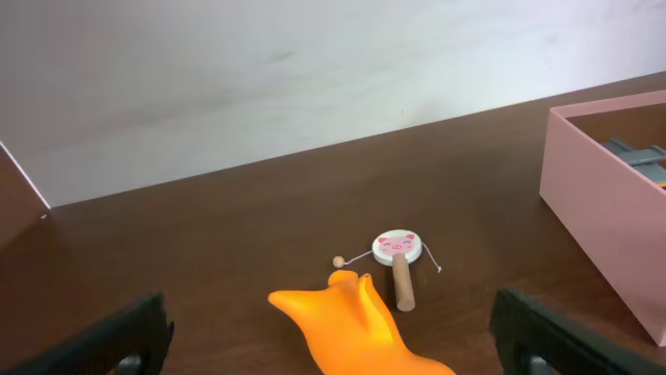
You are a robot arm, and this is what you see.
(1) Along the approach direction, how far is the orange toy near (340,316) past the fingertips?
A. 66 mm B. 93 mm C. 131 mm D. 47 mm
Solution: B
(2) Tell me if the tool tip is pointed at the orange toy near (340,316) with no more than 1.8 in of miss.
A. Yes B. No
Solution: B
